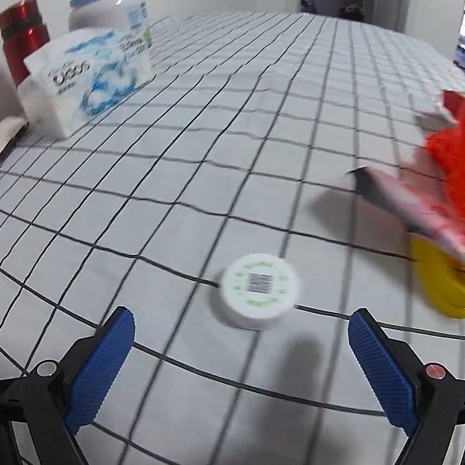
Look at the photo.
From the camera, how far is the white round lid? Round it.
14 cm
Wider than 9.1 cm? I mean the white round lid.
No
